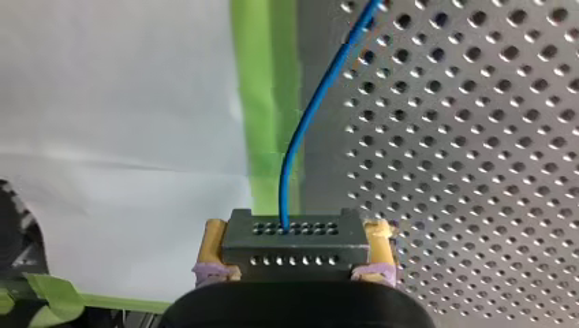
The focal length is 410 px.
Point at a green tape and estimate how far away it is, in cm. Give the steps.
Pixel: (264, 103)
Opposite edges: (244, 109), (300, 106)
Size in the image = √((300 - 244)² + (109 - 106)²) = 56 px
Physical size ≈ 4.1 cm
Distance from the camera = focal length × physical size / size in the image = 410 × 4.1 / 56 = 30.0 cm
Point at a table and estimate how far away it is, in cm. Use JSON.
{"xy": [478, 137], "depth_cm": 27.8}
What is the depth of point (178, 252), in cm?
40.6
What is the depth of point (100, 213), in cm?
39.8
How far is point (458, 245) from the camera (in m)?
0.337
